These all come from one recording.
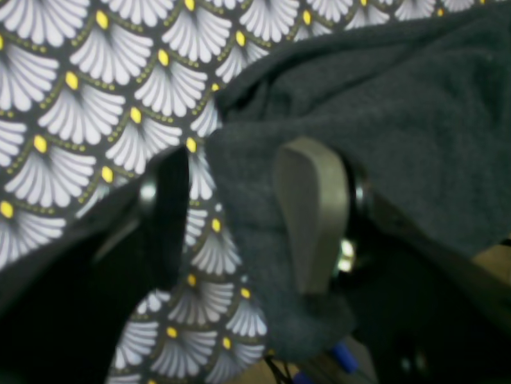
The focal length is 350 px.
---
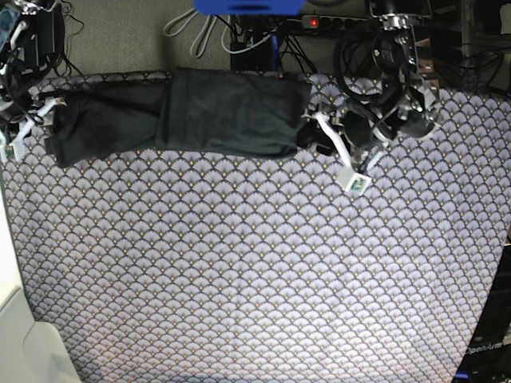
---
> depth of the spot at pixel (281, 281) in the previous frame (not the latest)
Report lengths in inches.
6.0 inches
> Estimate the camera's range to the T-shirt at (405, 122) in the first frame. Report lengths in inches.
6.2 inches
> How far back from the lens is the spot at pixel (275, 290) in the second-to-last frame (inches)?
6.1 inches
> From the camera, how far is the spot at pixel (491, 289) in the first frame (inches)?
2.5 inches
